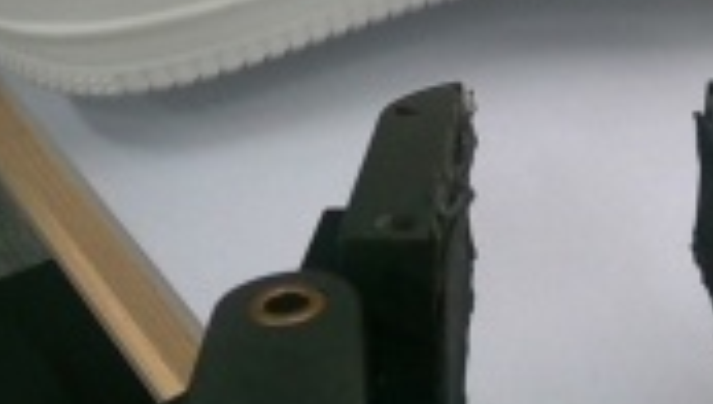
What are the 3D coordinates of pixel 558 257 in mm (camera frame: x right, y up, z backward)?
(46, -13, -203)

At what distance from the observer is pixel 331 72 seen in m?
0.25

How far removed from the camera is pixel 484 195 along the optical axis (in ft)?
0.71

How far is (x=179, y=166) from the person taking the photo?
23.4 cm

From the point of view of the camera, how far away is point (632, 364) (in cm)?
18.4

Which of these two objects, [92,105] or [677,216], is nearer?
[677,216]

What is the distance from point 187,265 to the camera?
213mm

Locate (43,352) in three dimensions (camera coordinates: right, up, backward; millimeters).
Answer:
(-84, -40, -268)

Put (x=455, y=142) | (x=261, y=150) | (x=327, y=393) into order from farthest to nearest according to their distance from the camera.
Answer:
(x=261, y=150) > (x=455, y=142) > (x=327, y=393)

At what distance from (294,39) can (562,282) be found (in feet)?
0.27

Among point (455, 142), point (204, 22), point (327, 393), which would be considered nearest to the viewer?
point (327, 393)

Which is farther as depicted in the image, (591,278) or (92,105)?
(92,105)

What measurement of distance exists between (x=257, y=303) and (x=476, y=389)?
0.392 feet

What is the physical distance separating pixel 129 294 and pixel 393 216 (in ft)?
0.48

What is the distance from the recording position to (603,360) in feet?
0.61

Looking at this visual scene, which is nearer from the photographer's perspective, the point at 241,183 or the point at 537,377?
the point at 537,377

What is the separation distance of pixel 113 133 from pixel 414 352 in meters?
0.18

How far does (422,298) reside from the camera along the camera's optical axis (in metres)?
0.08

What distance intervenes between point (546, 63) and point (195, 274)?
0.11 metres

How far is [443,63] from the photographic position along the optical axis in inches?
9.83

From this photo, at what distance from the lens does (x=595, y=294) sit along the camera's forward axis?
19.6 centimetres

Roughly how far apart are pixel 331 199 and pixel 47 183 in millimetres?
73

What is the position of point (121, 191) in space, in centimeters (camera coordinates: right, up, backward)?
(-5.5, 0.3, -22.9)
